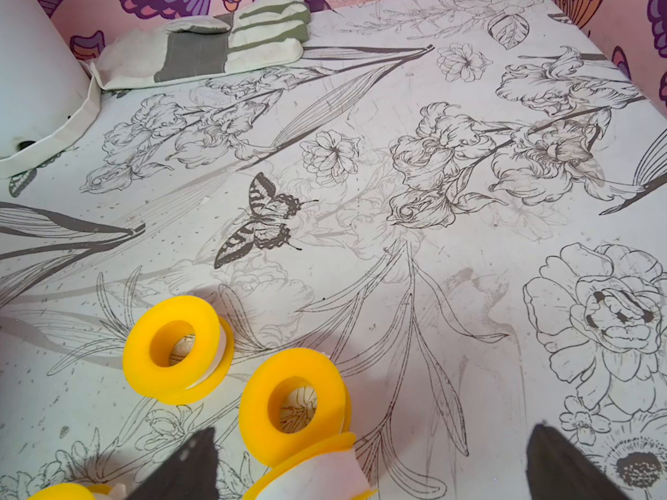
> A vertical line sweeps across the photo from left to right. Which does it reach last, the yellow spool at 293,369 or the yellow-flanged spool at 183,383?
the yellow spool
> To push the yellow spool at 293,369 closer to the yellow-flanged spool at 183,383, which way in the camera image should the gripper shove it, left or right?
left
